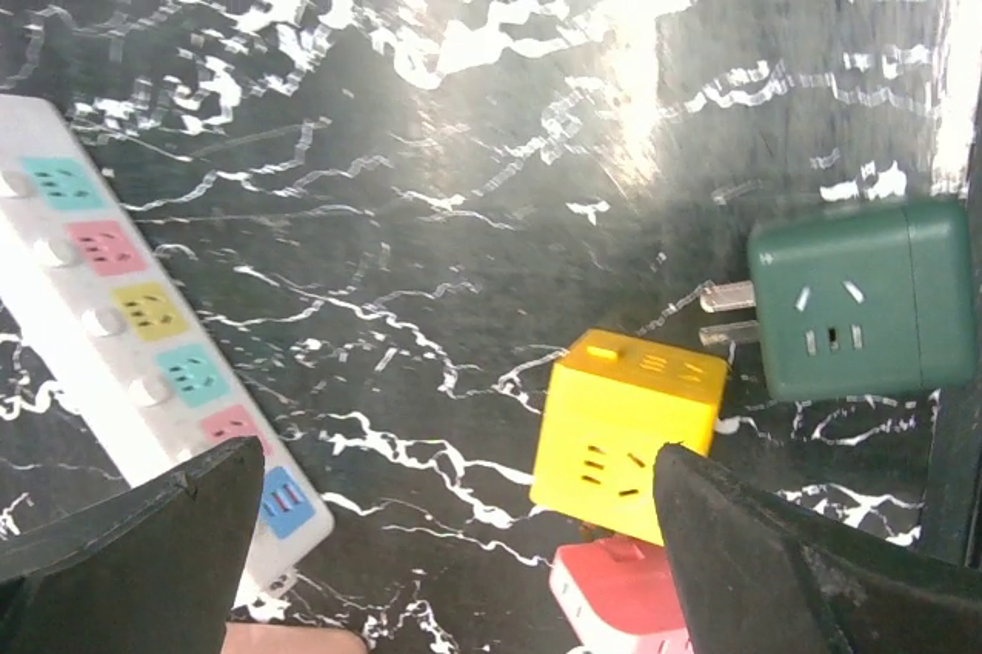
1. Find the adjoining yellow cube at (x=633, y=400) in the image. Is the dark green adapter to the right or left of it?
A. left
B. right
B.
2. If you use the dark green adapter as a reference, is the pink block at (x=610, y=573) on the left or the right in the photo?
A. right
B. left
B.
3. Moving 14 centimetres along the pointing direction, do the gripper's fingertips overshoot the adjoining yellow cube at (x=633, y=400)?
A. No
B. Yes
B.
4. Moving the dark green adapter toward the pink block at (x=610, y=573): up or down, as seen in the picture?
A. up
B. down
B.
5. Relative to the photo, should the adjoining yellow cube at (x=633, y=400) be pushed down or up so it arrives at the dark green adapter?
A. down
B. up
B.
